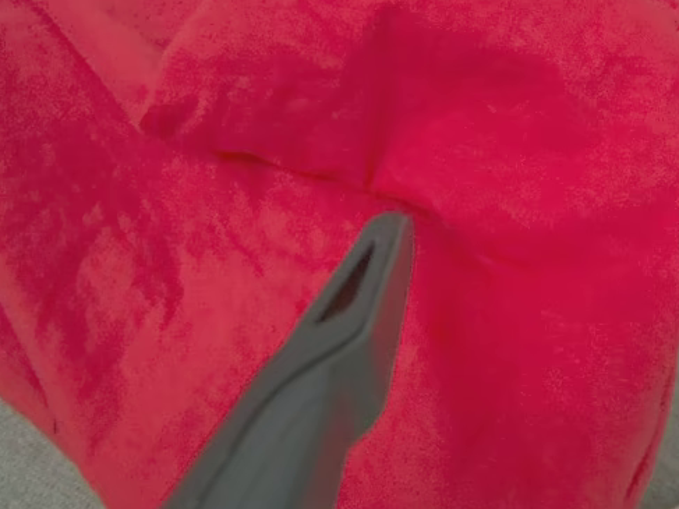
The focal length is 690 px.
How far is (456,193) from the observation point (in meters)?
0.181

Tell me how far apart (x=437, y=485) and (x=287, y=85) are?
0.108m

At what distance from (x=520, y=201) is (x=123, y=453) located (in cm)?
11.9

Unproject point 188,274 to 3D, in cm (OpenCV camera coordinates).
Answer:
(-4.0, 0.5, 20.7)

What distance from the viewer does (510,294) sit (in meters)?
0.175

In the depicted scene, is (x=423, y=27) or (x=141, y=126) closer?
(x=423, y=27)

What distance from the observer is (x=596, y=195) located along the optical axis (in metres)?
0.161

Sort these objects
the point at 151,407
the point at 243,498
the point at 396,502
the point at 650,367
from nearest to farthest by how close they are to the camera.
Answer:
the point at 243,498 → the point at 650,367 → the point at 396,502 → the point at 151,407

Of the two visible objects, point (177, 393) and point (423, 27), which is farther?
point (177, 393)

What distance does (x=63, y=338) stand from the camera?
8.07 inches

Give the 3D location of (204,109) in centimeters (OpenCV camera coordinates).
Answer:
(-3.4, -3.8, 19.3)

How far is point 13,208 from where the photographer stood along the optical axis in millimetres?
212

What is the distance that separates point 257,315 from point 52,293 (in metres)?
0.053

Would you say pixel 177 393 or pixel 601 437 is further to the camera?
pixel 177 393

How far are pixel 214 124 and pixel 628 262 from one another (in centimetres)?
11.6

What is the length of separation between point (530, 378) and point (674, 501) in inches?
2.64

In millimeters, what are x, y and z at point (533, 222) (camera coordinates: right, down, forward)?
(48, -8, 169)

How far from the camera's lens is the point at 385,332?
9.3cm

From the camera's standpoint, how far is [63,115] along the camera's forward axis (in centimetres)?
22.2

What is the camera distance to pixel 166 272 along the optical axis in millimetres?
208

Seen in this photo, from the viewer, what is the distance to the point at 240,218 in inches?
8.27

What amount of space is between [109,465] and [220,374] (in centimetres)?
3.4

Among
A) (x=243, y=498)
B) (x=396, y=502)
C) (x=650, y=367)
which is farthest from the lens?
(x=396, y=502)
